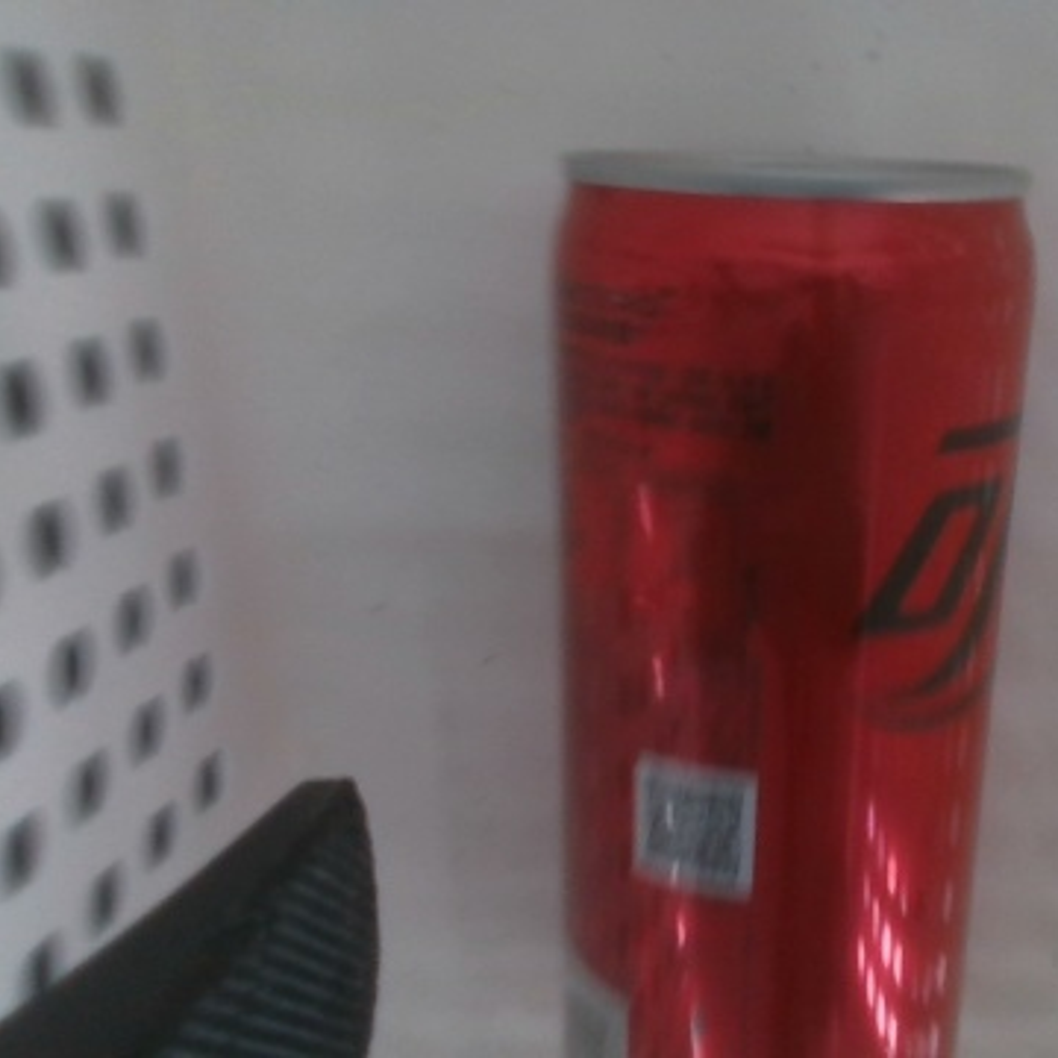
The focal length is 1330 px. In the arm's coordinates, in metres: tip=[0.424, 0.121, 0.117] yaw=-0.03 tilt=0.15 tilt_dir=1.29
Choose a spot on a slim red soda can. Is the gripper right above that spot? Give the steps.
Slim red soda can: pixel (786, 589)
Going straight down, the gripper lands at: (720, 715)
Offset right in the picture: about 0.009 m
Offset up in the picture: about 0.015 m
Picture right, in the arm's axes = (cos(yaw), sin(yaw)) = (cos(-0.03), sin(-0.03)) = (1.000, -0.030)
Picture up, in the arm's axes = (-sin(yaw), cos(yaw)) = (0.030, 1.000)
Move = offset right * picture right + offset up * picture up = 0.009 * (1.000, -0.030) + 0.015 * (0.030, 1.000) = (0.009, 0.015) m
New position = tip + move = (0.424, 0.121) + (0.009, 0.015) = (0.433, 0.136) m
Length of the move = sqrt(0.009^2 + 0.015^2) = 0.017 m
Lined up (within 0.02 m)? 0.017 < 0.02, so yes
